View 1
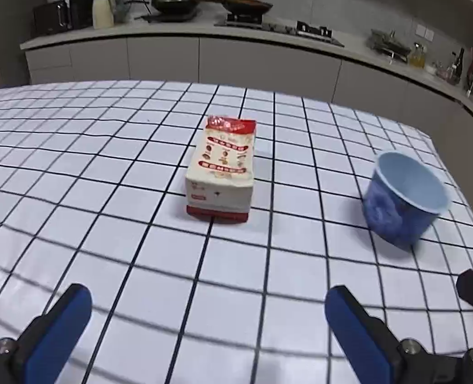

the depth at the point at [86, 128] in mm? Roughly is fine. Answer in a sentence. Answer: The depth is 309 mm.
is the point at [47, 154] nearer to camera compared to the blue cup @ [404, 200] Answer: No.
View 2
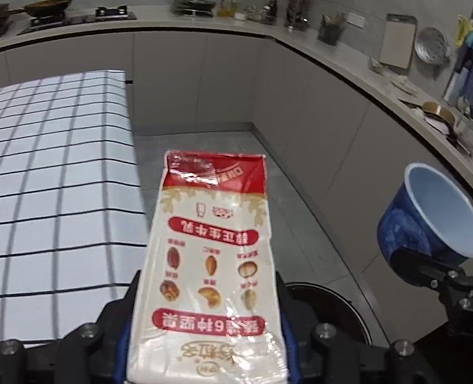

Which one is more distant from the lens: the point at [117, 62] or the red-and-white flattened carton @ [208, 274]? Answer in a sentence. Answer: The point at [117, 62] is more distant.
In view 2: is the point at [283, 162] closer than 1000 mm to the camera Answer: No.
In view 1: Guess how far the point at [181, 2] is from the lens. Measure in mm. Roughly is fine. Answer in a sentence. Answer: The camera is 1367 mm from the point at [181, 2].
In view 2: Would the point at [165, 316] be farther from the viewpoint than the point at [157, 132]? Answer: No.
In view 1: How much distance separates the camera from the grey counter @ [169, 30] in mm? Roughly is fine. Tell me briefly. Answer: Around 1288 mm.
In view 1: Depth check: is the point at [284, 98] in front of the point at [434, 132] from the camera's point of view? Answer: Yes.
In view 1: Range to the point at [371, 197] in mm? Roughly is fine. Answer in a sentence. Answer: I'd say 223 mm.
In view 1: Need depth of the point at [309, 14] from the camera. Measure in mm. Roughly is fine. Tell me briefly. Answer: 1584 mm.
